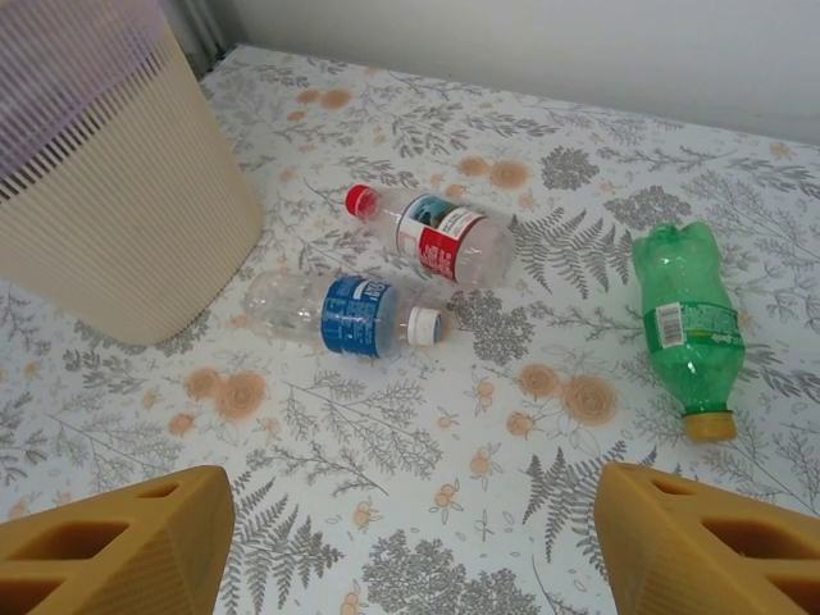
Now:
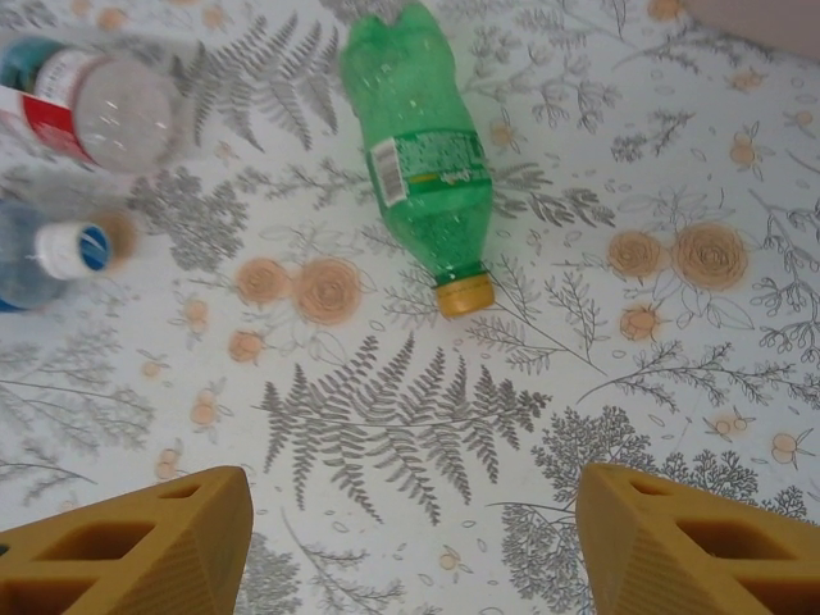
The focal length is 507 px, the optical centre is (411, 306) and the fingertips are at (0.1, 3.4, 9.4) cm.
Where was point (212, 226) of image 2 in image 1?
[506, 334]
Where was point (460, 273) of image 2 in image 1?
[709, 408]
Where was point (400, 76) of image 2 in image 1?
[687, 264]
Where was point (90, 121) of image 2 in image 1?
[468, 250]
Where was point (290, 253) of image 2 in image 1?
[563, 366]
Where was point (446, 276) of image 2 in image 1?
[697, 408]
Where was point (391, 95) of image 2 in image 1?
[679, 275]
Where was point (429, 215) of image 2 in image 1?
[695, 361]
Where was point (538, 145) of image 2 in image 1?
[770, 333]
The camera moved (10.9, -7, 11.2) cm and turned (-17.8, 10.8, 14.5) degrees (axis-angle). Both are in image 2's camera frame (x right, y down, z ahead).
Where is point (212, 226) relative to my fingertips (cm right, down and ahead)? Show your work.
In image 1: (506, 334)
Lens distortion: small
Corrected for the turn = (506, 334) rotated by (17.8, -10.8, -14.5) degrees = (395, 162)
Parallax in x = 395 − 212 = 183 px
Pixels from centre = 395 − 411 = -16 px
Depth = (focal length × move right − pixels from centre × move ahead) / parallax = (507 × 10.9 − (-16) × 11.2) / 183 = (5526.3 − (-179.2)) / 183 = 5705.5 / 183 = 31.2 cm
Right of the camera ≈ -12.4 cm
Down from the camera ≈ -5.0 cm
Offset = (right, down, depth) − fingertips = (-12.4, -5.0, 31.2) − (0.1, 3.4, 9.4) = (-12.5, -8.4, 21.8) cm
Would closing now pinch that exact spot? no
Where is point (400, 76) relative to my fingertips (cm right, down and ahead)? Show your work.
In image 1: (687, 264)
Lens distortion: small
Corrected for the turn = (687, 264) rotated by (17.8, -10.8, -14.5) degrees = (554, 48)
Parallax in x = 554 − 400 = 154 px
Pixels from centre = 554 − 411 = 143 px
Depth = (focal length × move right − pixels from centre × move ahead) / parallax = (507 × 10.9 − 143 × 11.2) / 154 = (5526.3 − 1601.6) / 154 = 3924.7 / 154 = 25.5 cm
Right of the camera = (x − centre x) × depth / focal length = (400 − 411) × 25.5 / 507 = -0.6 cm
Down from the camera = (y − centre y) × depth / focal length = (76 − 306) × 25.5 / 507 = -11.6 cm
Offset = (right, down, depth) − fingertips = (-0.6, -11.6, 25.5) − (0.1, 3.4, 9.4) = (-0.7, -15.0, 16.1) cm
Would closing now pinch that exact spot? no
